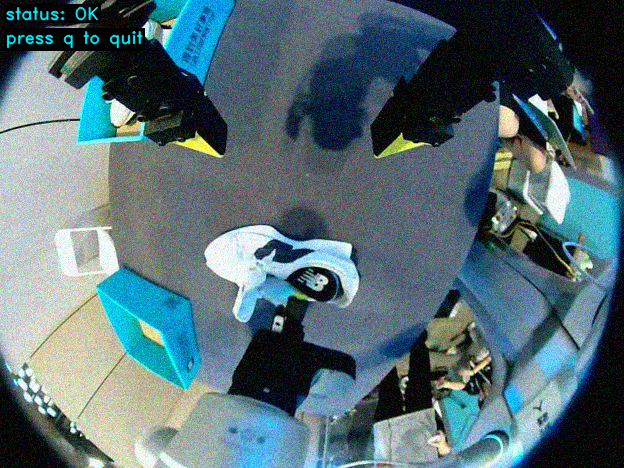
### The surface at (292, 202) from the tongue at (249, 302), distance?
190 millimetres.

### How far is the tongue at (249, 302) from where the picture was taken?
284 millimetres.

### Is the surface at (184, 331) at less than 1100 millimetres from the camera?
Yes.

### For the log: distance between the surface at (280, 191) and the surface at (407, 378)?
2406 millimetres.

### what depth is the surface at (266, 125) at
330 millimetres.

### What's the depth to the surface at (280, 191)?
366 millimetres.

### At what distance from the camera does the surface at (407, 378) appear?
1550 millimetres.

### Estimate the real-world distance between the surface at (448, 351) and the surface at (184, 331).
2324 millimetres.

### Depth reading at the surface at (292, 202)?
370 millimetres.

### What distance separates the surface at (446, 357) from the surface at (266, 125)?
2618 millimetres.

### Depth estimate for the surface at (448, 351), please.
1404 millimetres.

